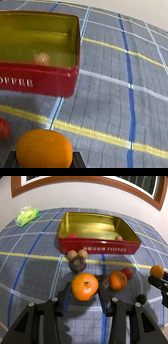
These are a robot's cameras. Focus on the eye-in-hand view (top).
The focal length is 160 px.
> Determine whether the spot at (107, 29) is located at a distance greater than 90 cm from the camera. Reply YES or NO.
NO
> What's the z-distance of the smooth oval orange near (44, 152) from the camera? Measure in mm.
92 mm
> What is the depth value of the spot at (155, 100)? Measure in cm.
25.9 cm
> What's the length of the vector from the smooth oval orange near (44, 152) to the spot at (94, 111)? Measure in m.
0.125 m
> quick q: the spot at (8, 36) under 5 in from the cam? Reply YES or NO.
NO
